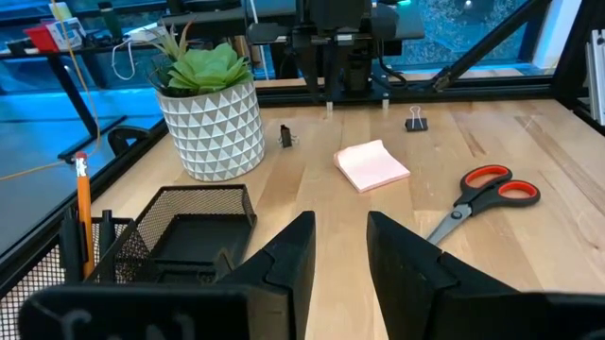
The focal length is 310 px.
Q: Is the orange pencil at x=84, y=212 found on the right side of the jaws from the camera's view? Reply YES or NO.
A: NO
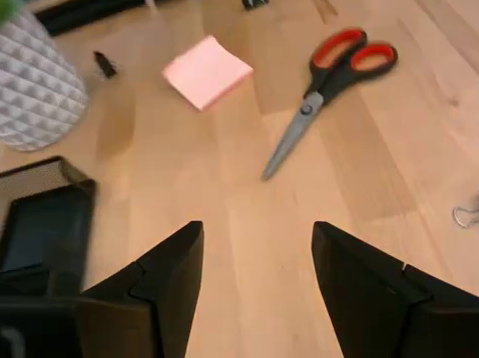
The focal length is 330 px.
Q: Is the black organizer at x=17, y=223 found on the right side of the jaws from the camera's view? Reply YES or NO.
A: NO
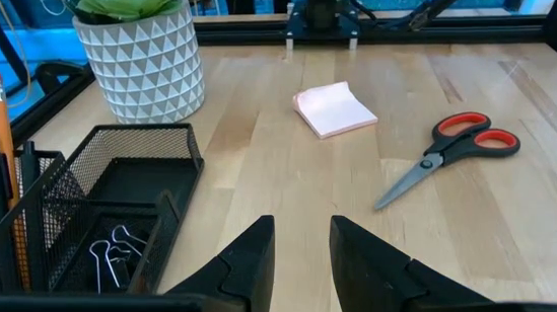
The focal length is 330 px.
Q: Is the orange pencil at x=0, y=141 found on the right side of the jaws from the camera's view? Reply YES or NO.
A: NO
